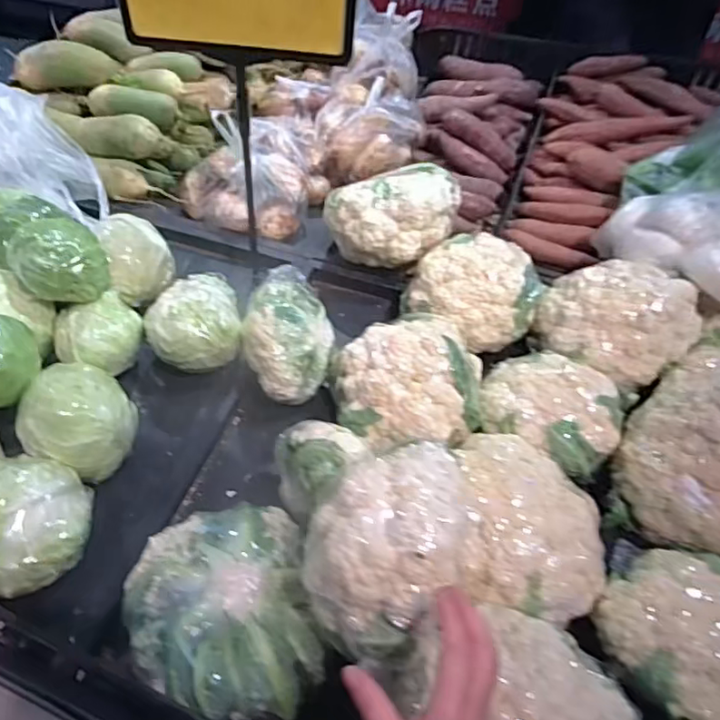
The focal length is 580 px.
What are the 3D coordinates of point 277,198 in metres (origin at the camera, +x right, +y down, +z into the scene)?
(-0.166, -0.298, 1.102)

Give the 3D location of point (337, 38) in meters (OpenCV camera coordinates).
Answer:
(-0.036, -0.370, 0.712)

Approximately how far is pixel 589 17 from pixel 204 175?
96.9cm

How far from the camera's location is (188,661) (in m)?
0.51

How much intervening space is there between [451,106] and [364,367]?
2.420 ft

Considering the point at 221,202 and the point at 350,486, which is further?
the point at 221,202

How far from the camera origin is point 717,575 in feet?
2.21

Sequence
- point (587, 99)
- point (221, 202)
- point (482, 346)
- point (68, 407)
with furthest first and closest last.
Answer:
point (587, 99)
point (221, 202)
point (482, 346)
point (68, 407)

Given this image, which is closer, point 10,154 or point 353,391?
point 353,391

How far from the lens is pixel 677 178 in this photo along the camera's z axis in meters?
1.07

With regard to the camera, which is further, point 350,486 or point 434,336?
point 434,336

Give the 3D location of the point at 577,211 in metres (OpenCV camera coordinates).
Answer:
(0.372, -0.261, 1.163)

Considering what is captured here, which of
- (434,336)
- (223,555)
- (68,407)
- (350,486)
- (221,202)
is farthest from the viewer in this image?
(221,202)

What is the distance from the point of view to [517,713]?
0.50 meters

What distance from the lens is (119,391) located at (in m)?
0.74

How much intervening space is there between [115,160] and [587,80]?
103.0 centimetres

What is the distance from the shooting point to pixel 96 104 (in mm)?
1148

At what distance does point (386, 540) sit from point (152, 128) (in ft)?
3.15

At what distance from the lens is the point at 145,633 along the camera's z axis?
0.54 meters

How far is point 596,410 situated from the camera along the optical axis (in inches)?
31.43

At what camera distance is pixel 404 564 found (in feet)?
1.54

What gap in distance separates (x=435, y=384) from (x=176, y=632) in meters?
0.43

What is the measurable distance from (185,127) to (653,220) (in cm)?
86.8
